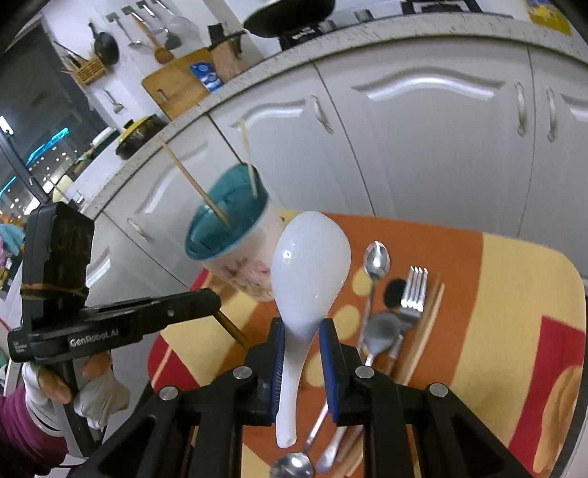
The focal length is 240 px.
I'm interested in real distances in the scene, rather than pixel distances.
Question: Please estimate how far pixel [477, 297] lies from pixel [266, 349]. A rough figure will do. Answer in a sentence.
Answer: A string stretched from pixel [477, 297] to pixel [266, 349] would measure 22 cm.

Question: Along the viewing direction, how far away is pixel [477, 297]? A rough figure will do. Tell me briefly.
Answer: The distance between the lens and pixel [477, 297] is 19 cm.

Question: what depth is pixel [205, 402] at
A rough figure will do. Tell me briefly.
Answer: In camera coordinates, pixel [205, 402] has a depth of 6 cm.

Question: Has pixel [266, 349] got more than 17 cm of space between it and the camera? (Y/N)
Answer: N.

